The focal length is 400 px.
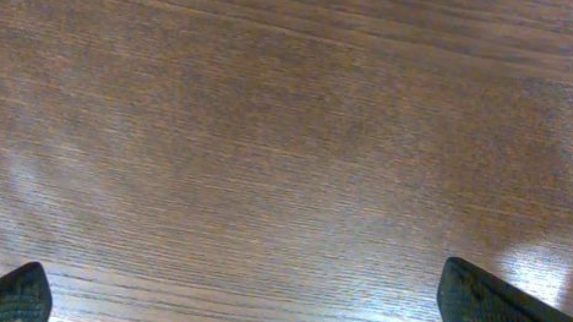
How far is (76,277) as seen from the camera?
0.210 meters

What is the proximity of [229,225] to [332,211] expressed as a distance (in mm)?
52

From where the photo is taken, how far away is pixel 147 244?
20.4cm

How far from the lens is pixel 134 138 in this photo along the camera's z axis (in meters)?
0.187

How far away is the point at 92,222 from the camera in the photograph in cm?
20.0

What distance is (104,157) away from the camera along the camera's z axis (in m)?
0.190

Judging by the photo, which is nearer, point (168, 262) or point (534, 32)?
point (534, 32)

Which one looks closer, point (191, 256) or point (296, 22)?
point (296, 22)

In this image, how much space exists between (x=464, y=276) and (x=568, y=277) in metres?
0.158

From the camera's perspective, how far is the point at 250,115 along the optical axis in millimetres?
184

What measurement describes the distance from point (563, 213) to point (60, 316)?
26.6cm

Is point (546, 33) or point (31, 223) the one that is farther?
point (31, 223)

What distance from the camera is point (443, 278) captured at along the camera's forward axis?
100 millimetres

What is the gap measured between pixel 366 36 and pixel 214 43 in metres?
0.067

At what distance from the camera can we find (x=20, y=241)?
0.204 metres

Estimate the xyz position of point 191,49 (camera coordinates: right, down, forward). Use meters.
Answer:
(-0.043, -0.051, 0.175)

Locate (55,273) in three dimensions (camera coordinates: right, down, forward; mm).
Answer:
(-127, 62, 209)

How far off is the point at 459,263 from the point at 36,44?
19.1 centimetres

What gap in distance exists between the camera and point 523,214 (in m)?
0.200

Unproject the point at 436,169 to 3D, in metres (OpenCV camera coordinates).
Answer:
(0.069, 0.004, 0.193)

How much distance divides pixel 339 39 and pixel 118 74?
0.337 ft
